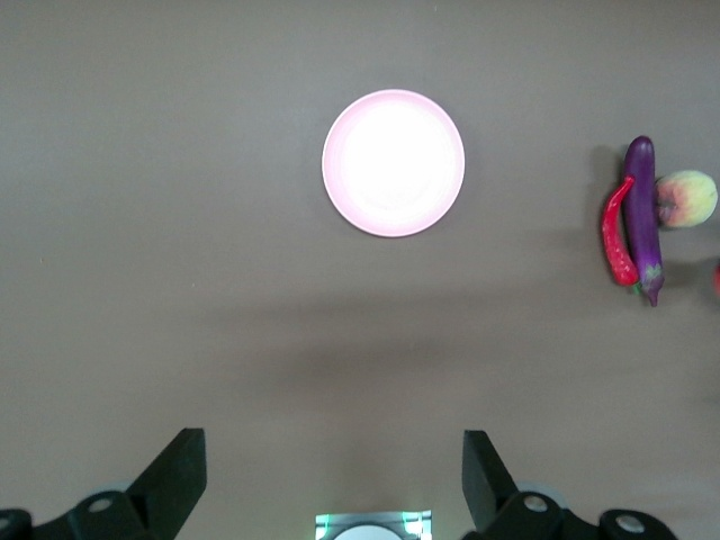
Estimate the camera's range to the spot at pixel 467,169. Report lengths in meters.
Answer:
0.629 meters
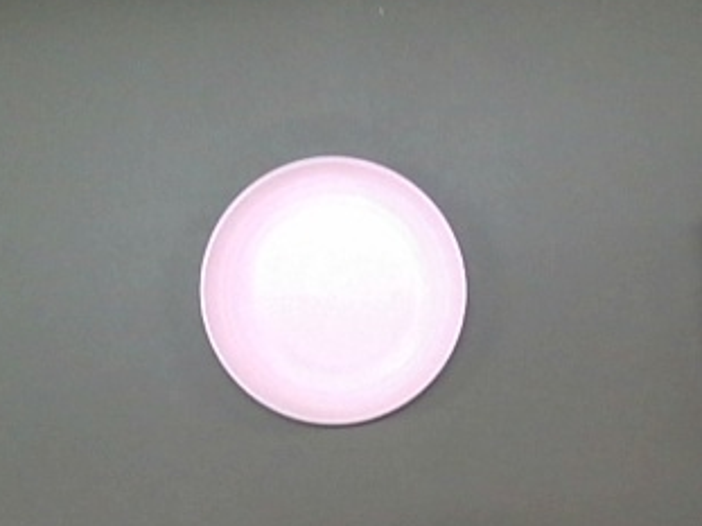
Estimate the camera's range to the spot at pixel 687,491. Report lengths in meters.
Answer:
0.666 meters
